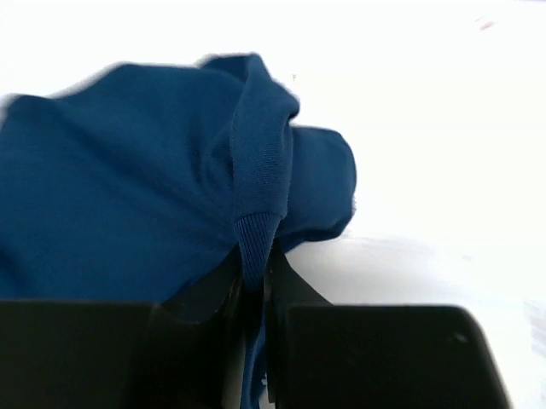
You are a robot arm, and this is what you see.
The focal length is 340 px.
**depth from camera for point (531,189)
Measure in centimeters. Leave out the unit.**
20.9

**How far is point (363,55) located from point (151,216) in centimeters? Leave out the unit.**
16.8

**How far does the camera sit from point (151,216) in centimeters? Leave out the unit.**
19.4

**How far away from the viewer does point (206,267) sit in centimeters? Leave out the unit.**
19.1

